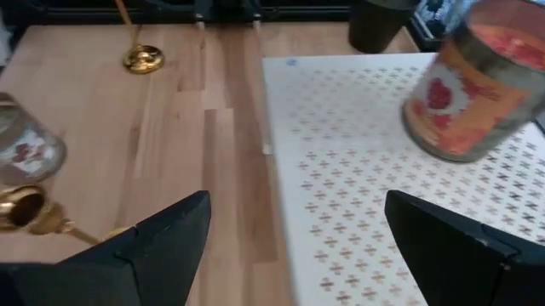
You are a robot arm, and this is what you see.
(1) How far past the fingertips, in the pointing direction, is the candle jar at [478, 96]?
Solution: The axial distance from the jaws to the candle jar at [478, 96] is 70 millimeters.
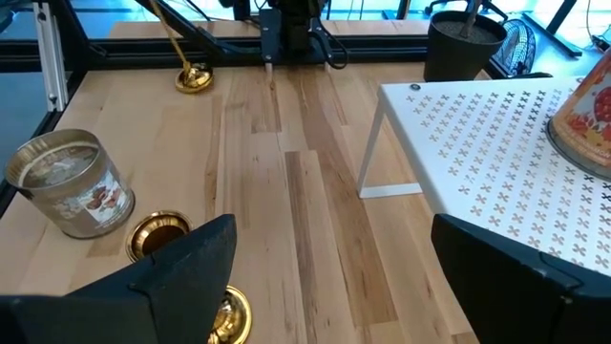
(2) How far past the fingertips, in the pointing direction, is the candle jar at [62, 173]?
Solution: The axial distance from the jaws to the candle jar at [62, 173] is 175 millimeters.
